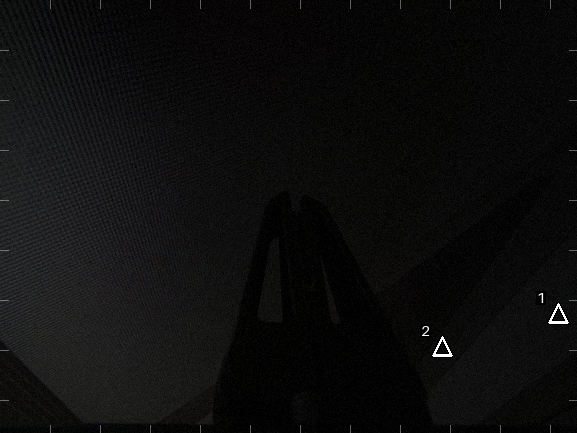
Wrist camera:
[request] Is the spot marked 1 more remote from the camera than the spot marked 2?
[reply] no
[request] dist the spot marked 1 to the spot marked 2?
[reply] 11.2 inches
